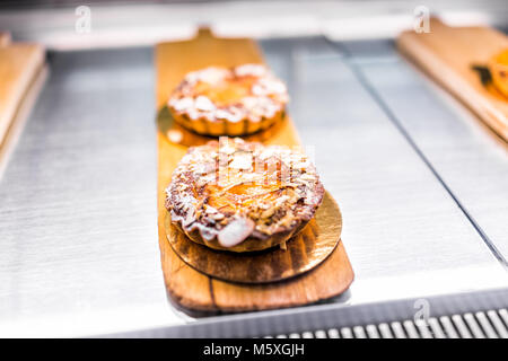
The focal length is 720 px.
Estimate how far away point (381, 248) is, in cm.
49.5
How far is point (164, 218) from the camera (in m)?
0.511
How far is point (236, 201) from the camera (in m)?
0.489
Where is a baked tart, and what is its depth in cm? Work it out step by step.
Position in the image: (243, 194)
Edges: (166, 197), (323, 192)
Span in the image = √((323 − 166)² + (197 − 192)²) = 157 px
Actual span ≈ 10.8 cm
Depth = focal length × actual span / span in the image = 720 × 10.8 / 157 = 49.5 cm
